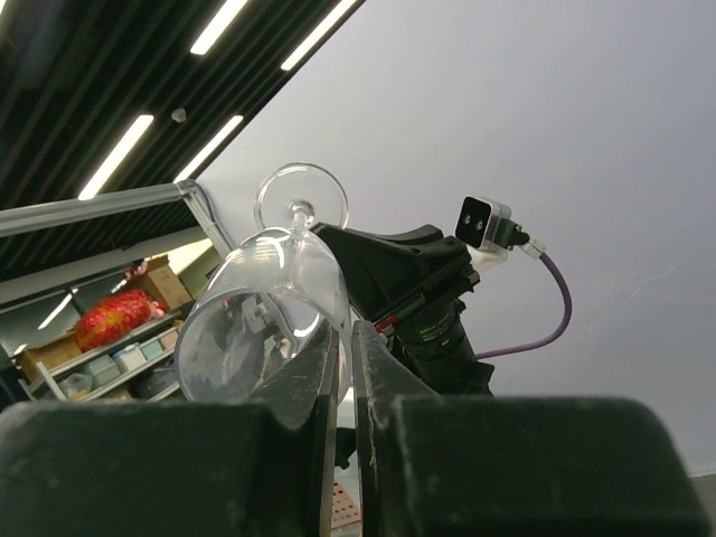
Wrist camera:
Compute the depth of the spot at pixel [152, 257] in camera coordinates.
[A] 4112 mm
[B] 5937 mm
A
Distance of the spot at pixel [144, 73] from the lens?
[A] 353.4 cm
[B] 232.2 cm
B
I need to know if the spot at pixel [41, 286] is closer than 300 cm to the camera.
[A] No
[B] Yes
A
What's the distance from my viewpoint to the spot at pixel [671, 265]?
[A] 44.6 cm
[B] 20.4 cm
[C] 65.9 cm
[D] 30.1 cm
C
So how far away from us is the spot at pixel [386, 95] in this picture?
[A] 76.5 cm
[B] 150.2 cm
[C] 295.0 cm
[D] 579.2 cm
A
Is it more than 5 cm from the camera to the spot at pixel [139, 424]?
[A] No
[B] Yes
A
